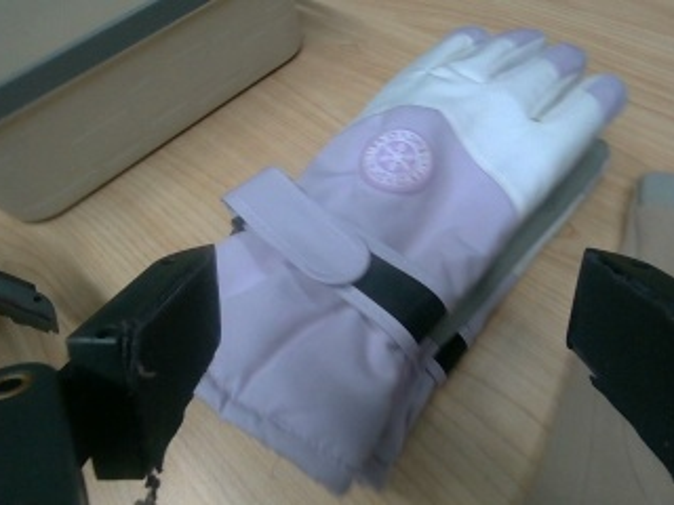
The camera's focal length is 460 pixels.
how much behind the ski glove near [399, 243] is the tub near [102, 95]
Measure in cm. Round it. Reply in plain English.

In this image, the tub near [102, 95] is behind the ski glove near [399, 243] by roughly 9 cm.

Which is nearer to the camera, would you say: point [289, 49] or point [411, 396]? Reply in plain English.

Depth-wise, of point [289, 49] and point [411, 396], the nearer is point [411, 396].

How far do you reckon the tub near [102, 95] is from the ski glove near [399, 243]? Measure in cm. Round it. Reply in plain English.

Measured point to point, the tub near [102, 95] and the ski glove near [399, 243] are 20 cm apart.

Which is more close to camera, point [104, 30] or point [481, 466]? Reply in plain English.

Comparing how far point [104, 30] and point [481, 466] are from the camera, the nearer is point [481, 466].

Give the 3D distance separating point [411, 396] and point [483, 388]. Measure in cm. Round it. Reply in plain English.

The vector from point [411, 396] to point [483, 388] has a length of 4 cm.

